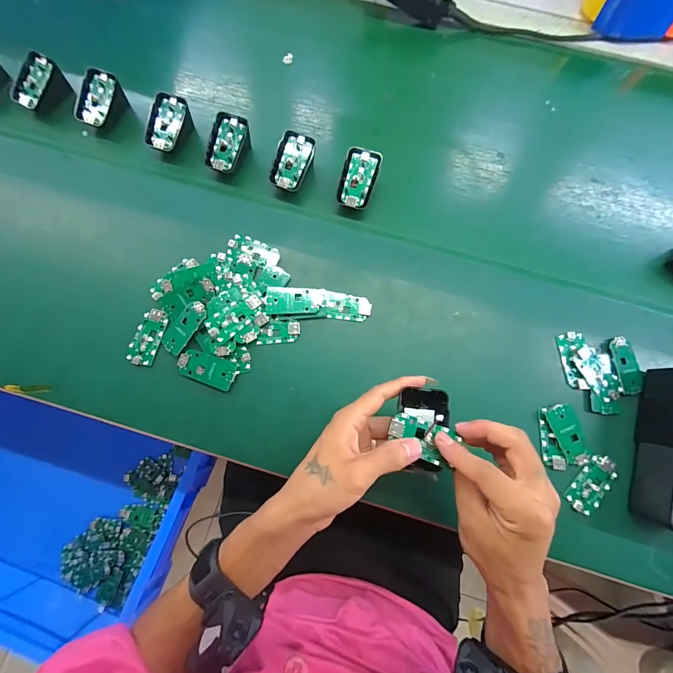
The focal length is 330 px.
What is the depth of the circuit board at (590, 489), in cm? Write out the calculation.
Edges: (608, 456), (574, 511)
Physical span ≈ 6.7 cm
Apparent span = sqrt((608 - 574)^2 + (511 - 456)^2) = 65 px
Distance from the camera = focal length * physical span / apparent span = 330 * 6.7 / 65 = 34.0 cm
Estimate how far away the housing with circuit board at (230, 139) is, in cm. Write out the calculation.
Edges: (236, 115), (220, 173)
Physical span ≈ 7.7 cm
Apparent span = sqrt((236 - 220)^2 + (173 - 115)^2) = 60 px
Distance from the camera = focal length * physical span / apparent span = 330 * 7.7 / 60 = 42.4 cm
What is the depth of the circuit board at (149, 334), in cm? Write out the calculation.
Edges: (159, 309), (135, 365)
Physical span ≈ 6.9 cm
Apparent span = sqrt((159 - 135)^2 + (365 - 309)^2) = 61 px
Distance from the camera = focal length * physical span / apparent span = 330 * 6.9 / 61 = 37.3 cm
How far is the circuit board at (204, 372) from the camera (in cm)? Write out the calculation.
Edges: (178, 357), (235, 379)
Physical span ≈ 6.7 cm
Apparent span = sqrt((235 - 178)^2 + (379 - 357)^2) = 61 px
Distance from the camera = focal length * physical span / apparent span = 330 * 6.7 / 61 = 36.2 cm
